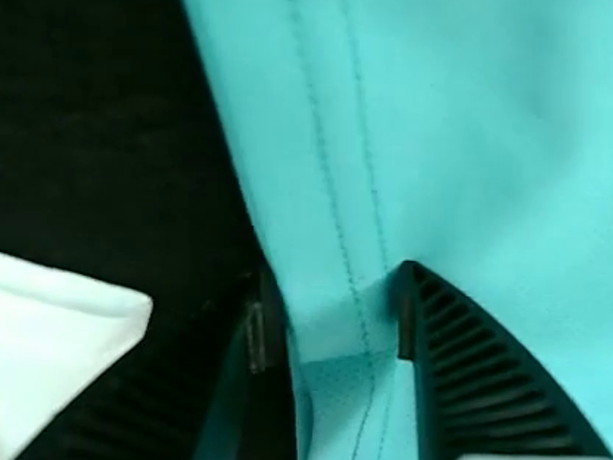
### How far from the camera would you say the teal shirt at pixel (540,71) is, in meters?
0.122 meters.

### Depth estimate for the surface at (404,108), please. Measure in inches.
4.9 inches.

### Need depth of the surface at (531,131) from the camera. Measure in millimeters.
127 millimeters.

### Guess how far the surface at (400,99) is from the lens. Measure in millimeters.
124 millimeters.

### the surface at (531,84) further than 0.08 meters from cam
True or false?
True.

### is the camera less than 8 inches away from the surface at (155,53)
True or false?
True.

